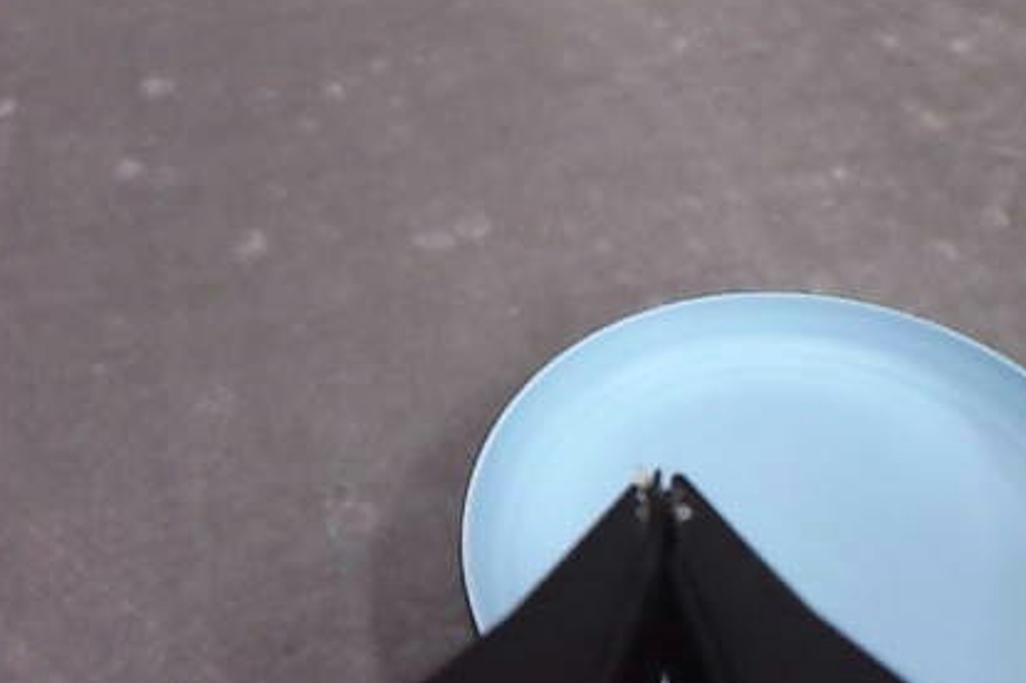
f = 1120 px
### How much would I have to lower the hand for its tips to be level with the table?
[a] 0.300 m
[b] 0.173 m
b

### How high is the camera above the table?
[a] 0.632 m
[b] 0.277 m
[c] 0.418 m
b

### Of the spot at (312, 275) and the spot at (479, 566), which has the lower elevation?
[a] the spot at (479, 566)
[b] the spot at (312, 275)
b

